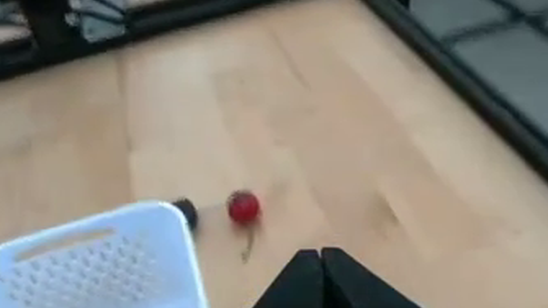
Which object lies further away from the lens, the surface at 102,107 or the tupperware at 51,290?
Answer:
The surface at 102,107.
From where the camera is, is the surface at 501,253 the more distant one compared to the surface at 128,189?
Answer:
Nope.
Quick check: how far is the tupperware at 51,290 from the surface at 25,171? Round it.
Answer:
21 cm.
